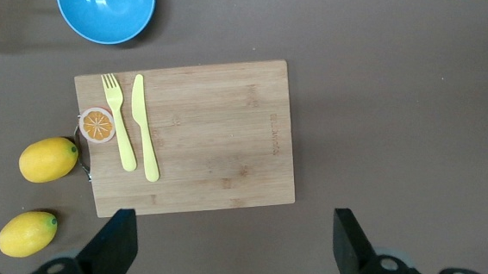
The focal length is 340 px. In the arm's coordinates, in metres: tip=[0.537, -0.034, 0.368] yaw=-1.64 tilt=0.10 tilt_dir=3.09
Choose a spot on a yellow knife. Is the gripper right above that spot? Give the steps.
Yellow knife: pixel (138, 94)
Where the gripper would land: (250, 86)
Error right in the image ≈ -0.174 m
Error up in the image ≈ -0.009 m
Image right, in the arm's axes = (cos(yaw), sin(yaw)) = (cos(-1.64), sin(-1.64)) = (-0.069, -0.998)
Image up, in the arm's axes = (-sin(yaw), cos(yaw)) = (0.998, -0.069)
Move = error right · image right + error up · image up = -0.174 · (-0.069, -0.998) + (-0.009) · (0.998, -0.069) = (0.003, 0.174) m
Goal = tip + move = (0.537, -0.034) + (0.003, 0.174) = (0.540, 0.140) m
Length of the move = √(0.003² + 0.174²) = 0.174 m
Lined up (within 0.02 m)? 0.174 ≥ 0.02, so no
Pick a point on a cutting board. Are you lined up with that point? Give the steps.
Cutting board: pixel (218, 116)
Where the gripper would land: (250, 86)
Error right in the image ≈ -0.051 m
Error up in the image ≈ -0.048 m
Image right, in the arm's axes = (cos(yaw), sin(yaw)) = (cos(-1.64), sin(-1.64)) = (-0.069, -0.998)
Image up, in the arm's axes = (-sin(yaw), cos(yaw)) = (0.998, -0.069)
Move = error right · image right + error up · image up = -0.051 · (-0.069, -0.998) + (-0.048) · (0.998, -0.069) = (-0.044, 0.054) m
Goal = tip + move = (0.537, -0.034) + (-0.044, 0.054) = (0.493, 0.020) m
Length of the move = √((-0.044)² + 0.054²) = 0.070 m
Lined up (within 0.02 m)? 0.070 ≥ 0.02, so no
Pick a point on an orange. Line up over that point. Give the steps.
Orange: pixel (96, 124)
Where the gripper would land: (250, 86)
Error right in the image ≈ -0.243 m
Error up in the image ≈ -0.056 m
Image right, in the arm's axes = (cos(yaw), sin(yaw)) = (cos(-1.64), sin(-1.64)) = (-0.069, -0.998)
Image up, in the arm's axes = (-sin(yaw), cos(yaw)) = (0.998, -0.069)
Move = error right · image right + error up · image up = -0.243 · (-0.069, -0.998) + (-0.056) · (0.998, -0.069) = (-0.039, 0.246) m
Goal = tip + move = (0.537, -0.034) + (-0.039, 0.246) = (0.498, 0.212) m
Length of the move = √((-0.039)² + 0.246²) = 0.249 m
Lined up already (within 0.02 m)? 0.249 ≥ 0.02, so no
